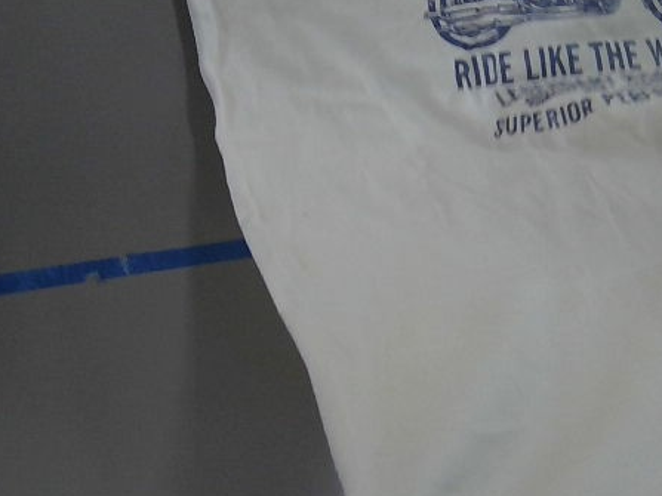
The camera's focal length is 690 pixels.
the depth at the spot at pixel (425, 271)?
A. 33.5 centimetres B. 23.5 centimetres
A. 33.5 centimetres
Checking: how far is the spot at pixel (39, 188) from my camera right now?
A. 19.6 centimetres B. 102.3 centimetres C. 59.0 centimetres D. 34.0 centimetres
D. 34.0 centimetres
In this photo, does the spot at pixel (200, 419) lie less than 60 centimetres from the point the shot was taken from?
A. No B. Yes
B. Yes
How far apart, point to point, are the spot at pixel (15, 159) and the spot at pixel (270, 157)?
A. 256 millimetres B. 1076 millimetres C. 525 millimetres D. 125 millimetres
D. 125 millimetres
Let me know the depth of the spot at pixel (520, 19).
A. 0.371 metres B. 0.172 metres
A. 0.371 metres
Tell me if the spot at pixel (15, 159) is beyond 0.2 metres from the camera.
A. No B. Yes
B. Yes
